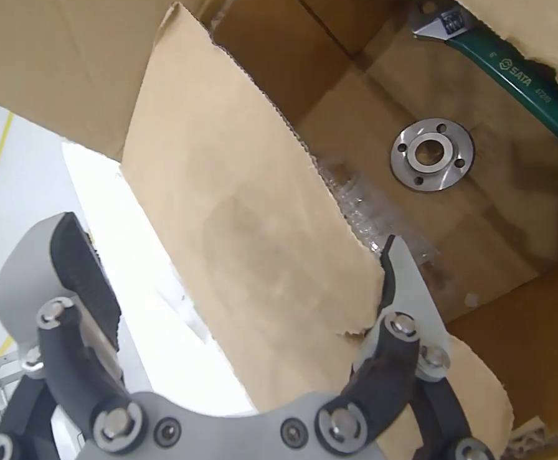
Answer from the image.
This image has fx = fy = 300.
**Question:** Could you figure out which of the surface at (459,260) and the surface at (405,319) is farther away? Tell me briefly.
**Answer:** Farther: the surface at (459,260)

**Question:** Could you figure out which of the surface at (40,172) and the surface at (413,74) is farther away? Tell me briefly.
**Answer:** Farther: the surface at (40,172)

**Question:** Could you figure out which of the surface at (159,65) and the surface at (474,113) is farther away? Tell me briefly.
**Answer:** Farther: the surface at (474,113)

